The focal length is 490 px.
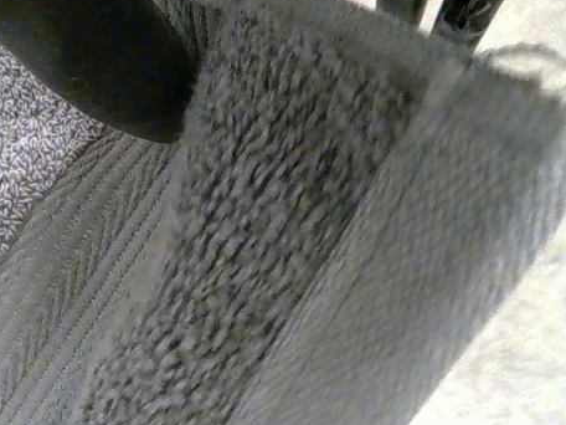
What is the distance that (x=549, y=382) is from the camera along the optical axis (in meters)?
0.61

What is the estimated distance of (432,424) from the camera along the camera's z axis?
2.092 feet

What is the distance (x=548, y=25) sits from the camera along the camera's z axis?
0.58 m

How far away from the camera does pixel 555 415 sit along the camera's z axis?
61.1cm

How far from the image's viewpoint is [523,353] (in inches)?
24.34

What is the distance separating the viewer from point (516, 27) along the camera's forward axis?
1.928 ft

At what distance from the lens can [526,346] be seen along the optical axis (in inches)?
24.24

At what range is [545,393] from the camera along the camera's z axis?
0.61 metres

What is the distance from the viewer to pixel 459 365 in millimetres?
646
